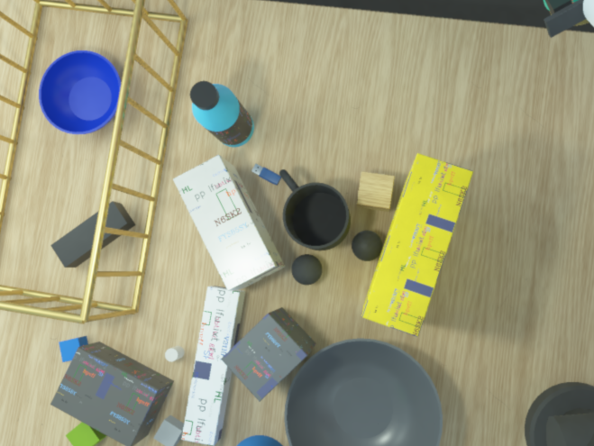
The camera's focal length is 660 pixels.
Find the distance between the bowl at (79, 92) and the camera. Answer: 91.3 cm.
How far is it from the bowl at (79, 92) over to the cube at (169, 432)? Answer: 47.4 cm.
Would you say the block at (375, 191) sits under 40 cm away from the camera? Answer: Nope.
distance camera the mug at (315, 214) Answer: 86.5 cm.
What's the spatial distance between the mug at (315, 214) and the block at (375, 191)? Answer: 9.0 cm.
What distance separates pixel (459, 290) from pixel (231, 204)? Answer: 31.1 cm.
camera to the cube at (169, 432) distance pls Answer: 84.2 cm.
